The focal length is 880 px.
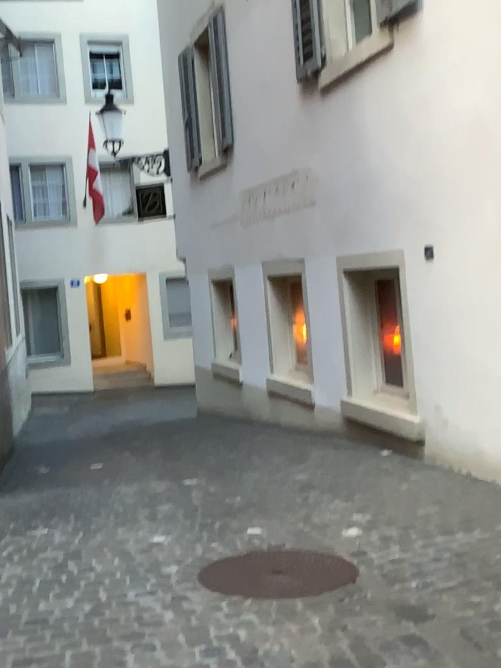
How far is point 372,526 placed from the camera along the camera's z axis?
452 cm

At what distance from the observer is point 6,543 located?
4.46m

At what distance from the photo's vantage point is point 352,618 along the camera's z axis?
10.8 ft

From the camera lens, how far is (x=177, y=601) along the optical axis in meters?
3.54

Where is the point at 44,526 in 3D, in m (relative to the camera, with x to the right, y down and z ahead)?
(-1.09, 1.02, 4.79)

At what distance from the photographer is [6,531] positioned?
4.72 meters

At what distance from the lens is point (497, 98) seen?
473 cm

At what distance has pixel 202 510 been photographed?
16.6ft

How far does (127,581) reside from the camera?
3.81 meters

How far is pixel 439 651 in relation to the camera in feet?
9.77
